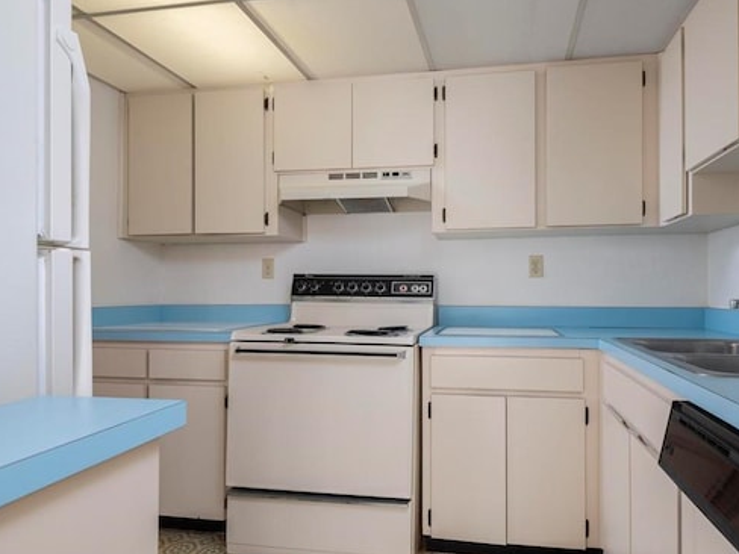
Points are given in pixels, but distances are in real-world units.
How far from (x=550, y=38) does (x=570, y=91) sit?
0.85 feet

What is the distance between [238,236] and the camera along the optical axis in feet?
8.09

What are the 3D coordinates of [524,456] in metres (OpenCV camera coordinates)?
(0.63, 0.72, 1.79)

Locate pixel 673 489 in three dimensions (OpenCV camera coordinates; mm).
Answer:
(685, 480, 974)

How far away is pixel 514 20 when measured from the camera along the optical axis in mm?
1735

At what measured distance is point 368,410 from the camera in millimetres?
1850

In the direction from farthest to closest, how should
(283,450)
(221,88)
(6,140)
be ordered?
(221,88) → (283,450) → (6,140)

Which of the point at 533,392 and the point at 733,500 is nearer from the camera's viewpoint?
the point at 733,500

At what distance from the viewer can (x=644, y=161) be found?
1.91 metres

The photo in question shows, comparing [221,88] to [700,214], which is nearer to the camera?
[700,214]

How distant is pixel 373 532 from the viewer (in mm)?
1814

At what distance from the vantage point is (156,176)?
2535 millimetres

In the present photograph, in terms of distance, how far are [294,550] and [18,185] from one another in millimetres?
1628

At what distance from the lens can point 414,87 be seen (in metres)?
2.18

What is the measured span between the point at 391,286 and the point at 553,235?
86cm

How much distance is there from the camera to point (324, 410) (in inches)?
74.5

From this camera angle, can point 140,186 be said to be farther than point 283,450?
Yes

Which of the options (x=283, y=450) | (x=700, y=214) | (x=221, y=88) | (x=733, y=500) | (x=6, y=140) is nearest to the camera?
(x=733, y=500)

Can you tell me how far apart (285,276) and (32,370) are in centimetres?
165

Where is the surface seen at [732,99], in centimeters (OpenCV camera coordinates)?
(104, -51, 125)

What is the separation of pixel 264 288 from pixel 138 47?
1268 mm

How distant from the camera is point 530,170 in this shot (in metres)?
2.05

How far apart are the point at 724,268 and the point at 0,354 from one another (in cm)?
251
